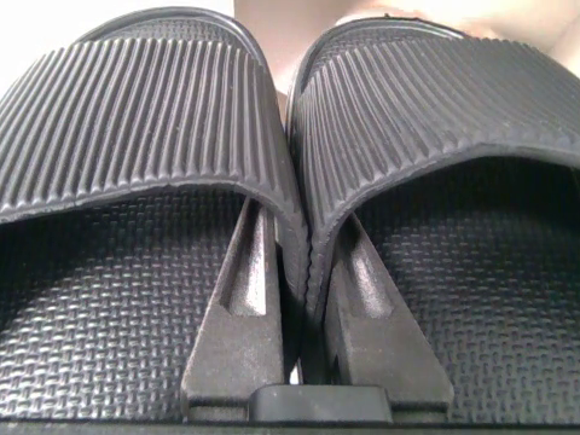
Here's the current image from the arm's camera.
Pixel (423, 239) lies at roughly 14.8 cm from the camera.
The camera sees pixel (463, 247) at a depth of 15.1 cm.
Pixel (462, 213) has a depth from the camera of 15.1 cm.
Pixel (215, 228) sits 13.2 cm from the camera.
Pixel (439, 215) has a depth from the camera of 15.2 cm.
In the real scene, pixel (162, 221) and pixel (462, 213) are separated by 10.9 cm, point to point.
The image puts pixel (462, 248) at a depth of 15.0 cm.
